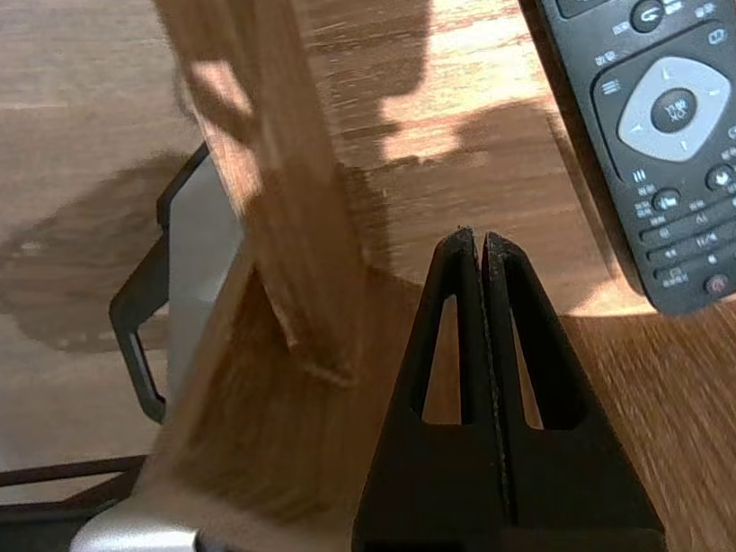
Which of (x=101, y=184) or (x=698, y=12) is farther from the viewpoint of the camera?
(x=101, y=184)

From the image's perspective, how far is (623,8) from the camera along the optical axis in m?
0.148

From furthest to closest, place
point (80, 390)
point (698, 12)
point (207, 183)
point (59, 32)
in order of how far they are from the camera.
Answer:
point (80, 390) → point (59, 32) → point (207, 183) → point (698, 12)

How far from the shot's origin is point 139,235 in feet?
2.627

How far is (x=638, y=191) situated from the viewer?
175 millimetres

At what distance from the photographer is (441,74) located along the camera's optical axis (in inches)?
6.97

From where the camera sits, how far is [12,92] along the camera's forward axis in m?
0.707

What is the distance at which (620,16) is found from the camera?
0.149 meters

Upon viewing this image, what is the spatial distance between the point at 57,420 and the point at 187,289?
1.943ft

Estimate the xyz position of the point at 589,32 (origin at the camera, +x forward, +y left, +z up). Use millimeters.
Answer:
(151, -60, 66)

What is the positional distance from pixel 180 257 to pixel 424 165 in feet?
1.227

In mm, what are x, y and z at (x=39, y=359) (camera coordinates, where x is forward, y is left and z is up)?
(915, 478, -122)

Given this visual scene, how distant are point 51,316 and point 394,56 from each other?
2.761ft

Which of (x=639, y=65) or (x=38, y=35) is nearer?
(x=639, y=65)

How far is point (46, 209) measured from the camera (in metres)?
0.784

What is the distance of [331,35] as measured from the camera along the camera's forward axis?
0.172m

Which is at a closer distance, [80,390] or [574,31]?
[574,31]

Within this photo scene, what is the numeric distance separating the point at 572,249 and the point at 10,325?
892 mm

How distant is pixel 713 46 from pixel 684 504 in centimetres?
12.9

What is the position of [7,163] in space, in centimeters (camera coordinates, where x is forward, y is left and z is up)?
(75.3, 43.2, 13.7)

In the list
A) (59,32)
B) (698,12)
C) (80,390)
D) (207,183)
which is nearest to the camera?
(698,12)

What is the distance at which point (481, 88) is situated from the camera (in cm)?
17.9

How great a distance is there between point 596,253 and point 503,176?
0.158ft
